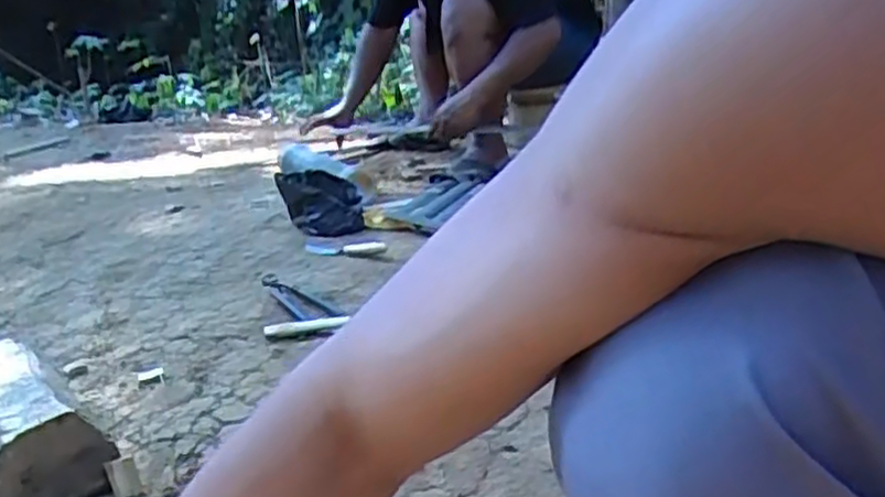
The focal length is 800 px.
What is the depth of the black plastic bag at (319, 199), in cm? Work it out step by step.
Endpoints: (280, 197), (362, 197)
True span ≈ 17.0 cm
Apparent span = 362 − 280 = 82 px
Depth = focal length × true span / apparent span = 800 × 17.0 / 82 = 165.9 cm
